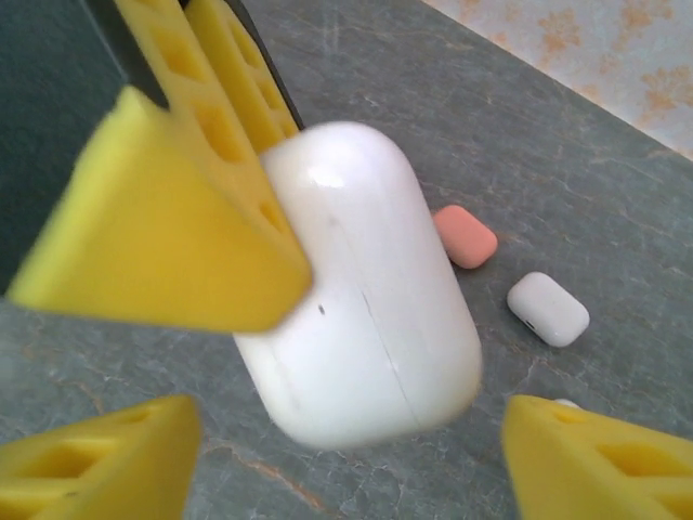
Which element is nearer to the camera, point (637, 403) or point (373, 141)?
point (373, 141)

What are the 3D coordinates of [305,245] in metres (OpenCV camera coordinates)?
(-0.007, -0.002, 0.071)

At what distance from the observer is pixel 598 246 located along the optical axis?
0.39 metres

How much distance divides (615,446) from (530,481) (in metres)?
0.02

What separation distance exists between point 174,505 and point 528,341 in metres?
0.31

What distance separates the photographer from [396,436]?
77mm

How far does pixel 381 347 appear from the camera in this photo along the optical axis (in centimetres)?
7.1

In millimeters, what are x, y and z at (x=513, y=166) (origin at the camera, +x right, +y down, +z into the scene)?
(170, -94, 439)

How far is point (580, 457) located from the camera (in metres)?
0.07

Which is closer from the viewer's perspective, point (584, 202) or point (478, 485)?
point (478, 485)

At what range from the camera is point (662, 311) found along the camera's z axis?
1.159ft

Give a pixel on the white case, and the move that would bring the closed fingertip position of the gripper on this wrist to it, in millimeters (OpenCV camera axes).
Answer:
(368,282), offset (3, -31, -23)

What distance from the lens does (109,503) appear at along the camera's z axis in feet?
0.20

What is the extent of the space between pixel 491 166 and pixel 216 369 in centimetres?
32.7

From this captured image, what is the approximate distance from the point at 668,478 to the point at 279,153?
77mm

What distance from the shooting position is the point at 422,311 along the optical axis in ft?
0.24

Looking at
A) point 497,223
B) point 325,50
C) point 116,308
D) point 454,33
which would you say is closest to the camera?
point 116,308

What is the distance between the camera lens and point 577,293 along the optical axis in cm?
35.9
